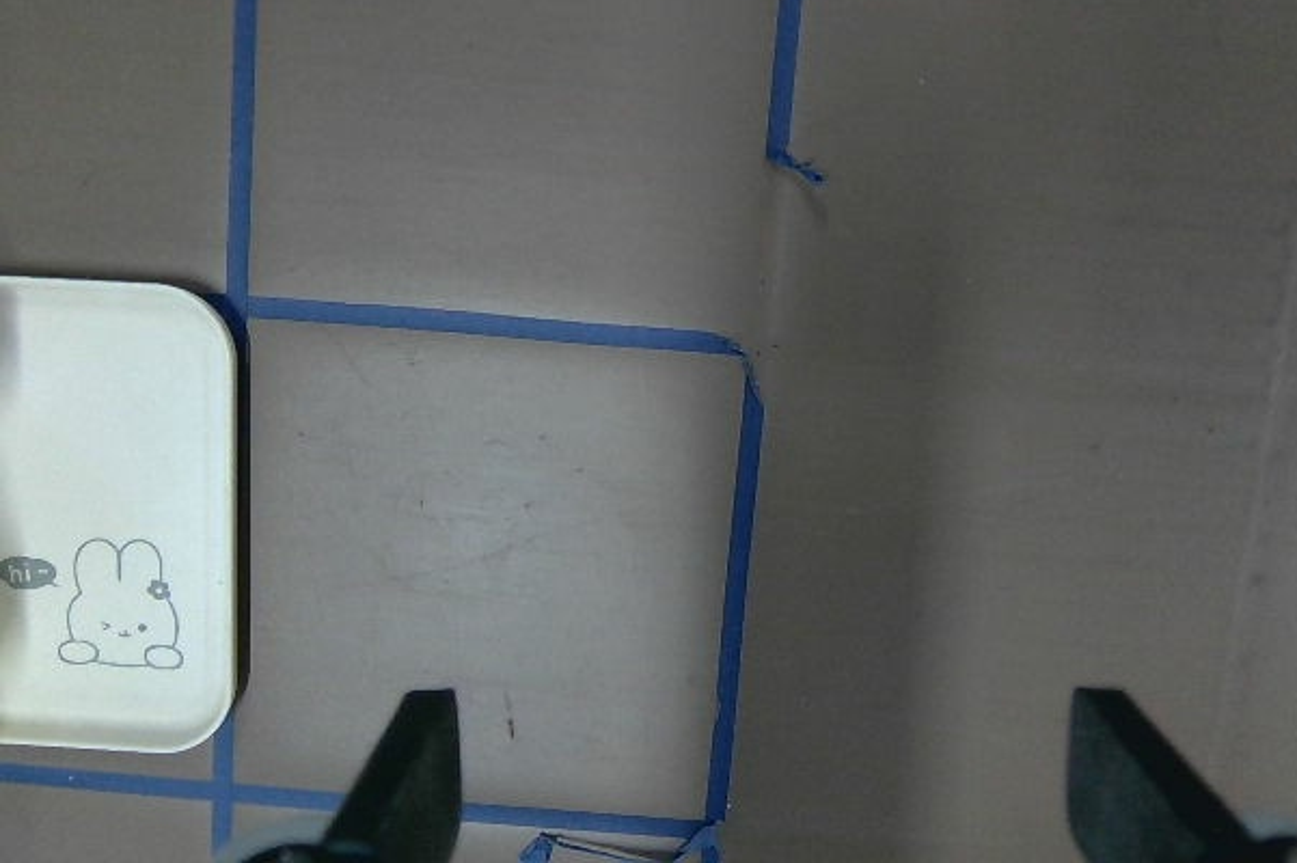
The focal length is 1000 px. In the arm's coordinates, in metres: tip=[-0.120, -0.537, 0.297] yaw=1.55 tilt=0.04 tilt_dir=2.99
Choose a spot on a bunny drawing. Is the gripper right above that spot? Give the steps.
Bunny drawing: pixel (121, 620)
Going straight down, the gripper lands at: (724, 427)
Gap right in the picture ~ -0.287 m
Gap up in the picture ~ -0.088 m
Picture right, in the arm's axes = (cos(yaw), sin(yaw)) = (cos(1.55), sin(1.55)) = (0.021, 1.000)
Picture up, in the arm's axes = (-sin(yaw), cos(yaw)) = (-1.000, 0.021)
Move = gap right * picture right + gap up * picture up = -0.287 * (0.021, 1.000) + (-0.088) * (-1.000, 0.021) = (0.082, -0.289) m
New position = tip + move = (-0.120, -0.537) + (0.082, -0.289) = (-0.038, -0.826) m
Distance to move = sqrt(0.082**2 + (-0.289)**2) = 0.300 m
Lined up (within 0.02 m)? 0.300 >= 0.02, so no
